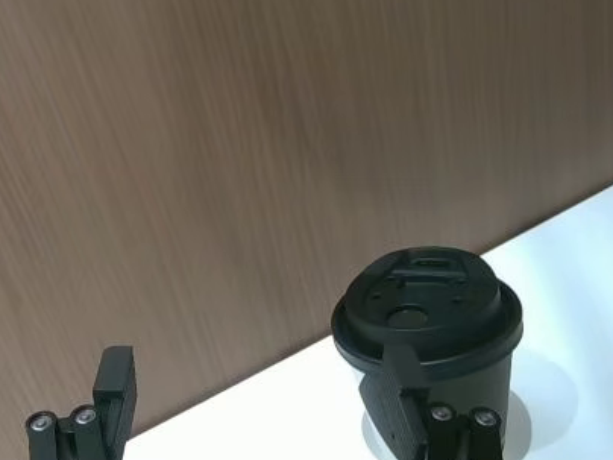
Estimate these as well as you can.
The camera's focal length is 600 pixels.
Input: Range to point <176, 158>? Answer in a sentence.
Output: The camera sees point <176, 158> at a depth of 36.7 cm.
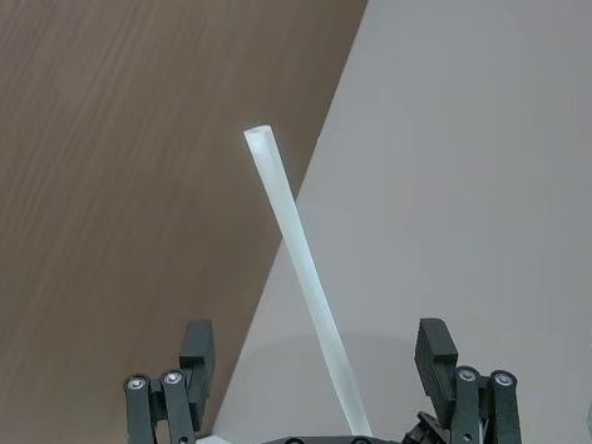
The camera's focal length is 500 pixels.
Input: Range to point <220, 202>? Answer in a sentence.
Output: The camera sees point <220, 202> at a depth of 63.2 cm.
